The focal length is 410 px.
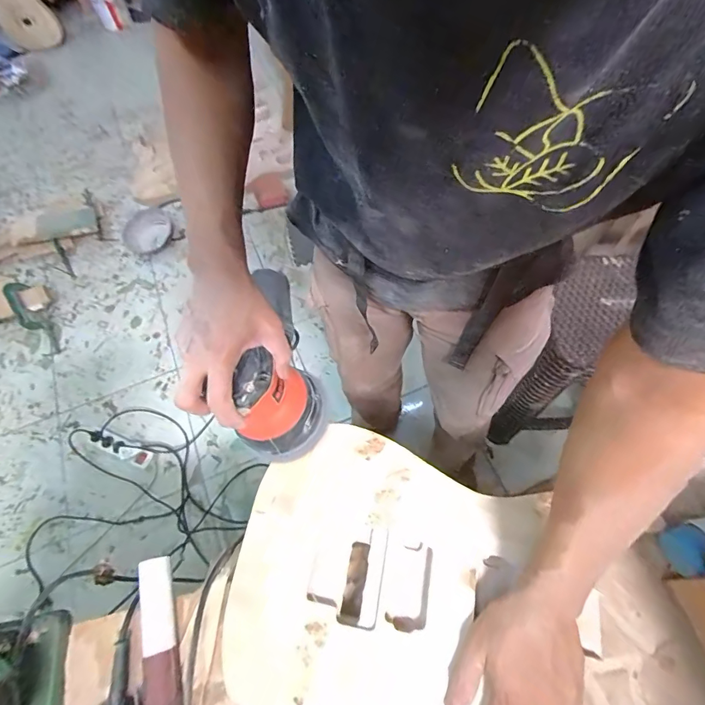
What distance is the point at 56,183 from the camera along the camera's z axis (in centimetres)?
171.3

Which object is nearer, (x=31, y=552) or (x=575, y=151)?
(x=575, y=151)

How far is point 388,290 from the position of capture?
0.510 meters

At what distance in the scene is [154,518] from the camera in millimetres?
1138

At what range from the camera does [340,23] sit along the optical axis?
0.684ft

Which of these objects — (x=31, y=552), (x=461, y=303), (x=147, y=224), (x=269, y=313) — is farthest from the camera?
(x=147, y=224)

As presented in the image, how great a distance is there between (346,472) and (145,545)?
0.925 m

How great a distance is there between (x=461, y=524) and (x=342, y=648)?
6.72 inches

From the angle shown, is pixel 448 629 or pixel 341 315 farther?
pixel 341 315

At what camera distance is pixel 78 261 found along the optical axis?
1.517m

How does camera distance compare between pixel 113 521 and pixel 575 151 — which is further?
pixel 113 521

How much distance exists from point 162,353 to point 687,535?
54.22 inches

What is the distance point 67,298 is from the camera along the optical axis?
144.6cm

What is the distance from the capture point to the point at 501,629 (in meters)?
0.372

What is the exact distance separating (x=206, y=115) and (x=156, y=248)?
1312 millimetres

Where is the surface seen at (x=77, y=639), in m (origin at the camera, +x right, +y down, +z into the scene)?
(-0.299, 0.312, 0.443)

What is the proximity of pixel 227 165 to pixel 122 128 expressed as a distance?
77.72 inches

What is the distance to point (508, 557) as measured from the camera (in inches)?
16.94

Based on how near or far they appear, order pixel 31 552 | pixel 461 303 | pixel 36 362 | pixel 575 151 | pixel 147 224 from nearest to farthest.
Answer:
pixel 575 151
pixel 461 303
pixel 31 552
pixel 36 362
pixel 147 224

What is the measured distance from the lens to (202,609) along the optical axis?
45.2 cm

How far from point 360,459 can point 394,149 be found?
0.334m

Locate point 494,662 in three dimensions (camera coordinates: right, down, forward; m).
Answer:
(0.127, 0.276, 0.364)

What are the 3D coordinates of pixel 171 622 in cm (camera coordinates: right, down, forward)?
(-19.3, 28.8, 43.5)
